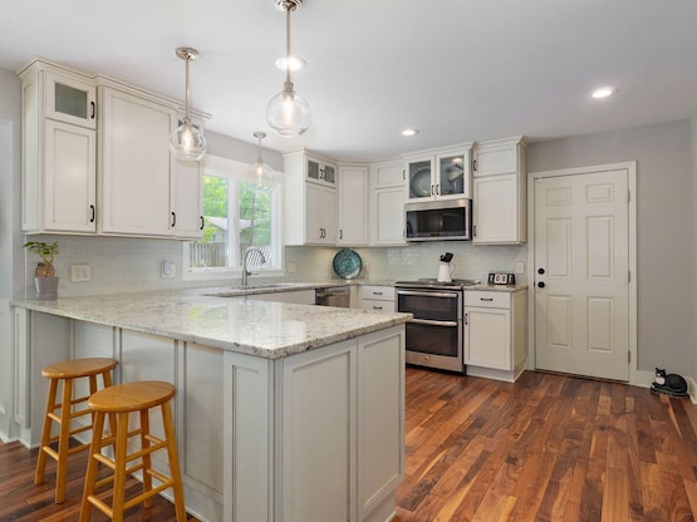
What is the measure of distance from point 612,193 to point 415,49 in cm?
268

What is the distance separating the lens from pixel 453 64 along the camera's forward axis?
2.54m

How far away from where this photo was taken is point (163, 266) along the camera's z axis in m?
3.40

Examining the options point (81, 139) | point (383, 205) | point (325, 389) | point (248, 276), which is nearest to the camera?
point (325, 389)

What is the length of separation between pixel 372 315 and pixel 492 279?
9.43 ft

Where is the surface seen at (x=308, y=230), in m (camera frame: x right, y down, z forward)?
(-0.45, -0.34, 4.56)

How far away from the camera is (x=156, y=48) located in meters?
2.35

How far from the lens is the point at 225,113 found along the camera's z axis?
338cm

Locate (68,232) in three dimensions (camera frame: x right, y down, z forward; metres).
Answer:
(-1.77, -0.18, 2.58)

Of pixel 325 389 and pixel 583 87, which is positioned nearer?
pixel 325 389

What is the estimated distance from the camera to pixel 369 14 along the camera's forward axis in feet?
6.64

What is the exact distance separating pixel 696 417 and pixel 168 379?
3.61 m

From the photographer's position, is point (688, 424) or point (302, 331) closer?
point (302, 331)

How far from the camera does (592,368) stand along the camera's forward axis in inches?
157

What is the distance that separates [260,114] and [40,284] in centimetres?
201

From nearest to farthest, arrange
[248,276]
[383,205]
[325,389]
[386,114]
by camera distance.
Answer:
1. [325,389]
2. [386,114]
3. [248,276]
4. [383,205]

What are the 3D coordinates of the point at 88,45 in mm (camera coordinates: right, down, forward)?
(-1481, -1227, 2322)

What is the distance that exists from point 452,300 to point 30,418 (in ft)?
11.3

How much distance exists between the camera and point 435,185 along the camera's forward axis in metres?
4.48

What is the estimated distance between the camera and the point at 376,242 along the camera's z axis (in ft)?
16.5

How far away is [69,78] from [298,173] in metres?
2.34

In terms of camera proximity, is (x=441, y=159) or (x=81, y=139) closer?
(x=81, y=139)

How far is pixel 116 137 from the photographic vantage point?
2766 mm
